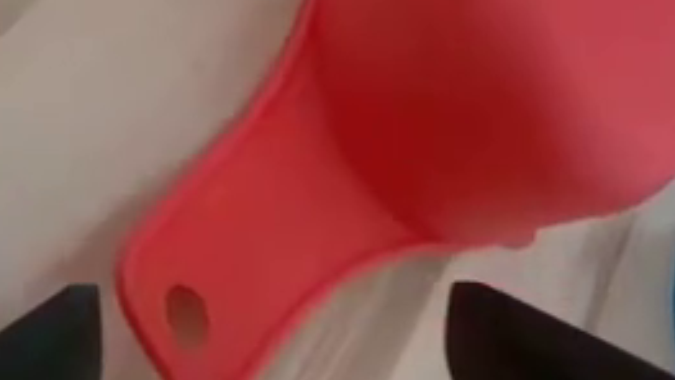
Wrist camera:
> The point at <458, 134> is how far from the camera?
Roughly 5.8 in from the viewpoint.
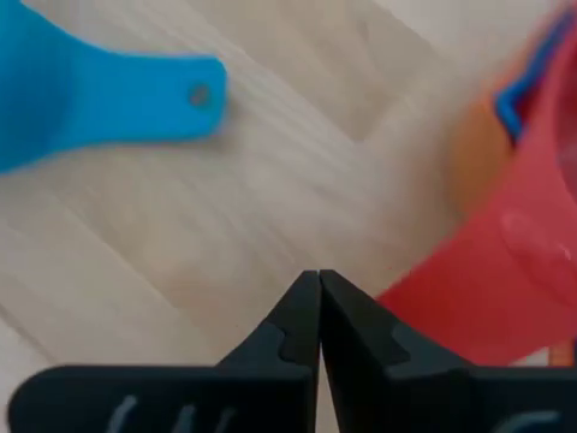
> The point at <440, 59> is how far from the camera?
Roughly 6.0 in from the viewpoint.
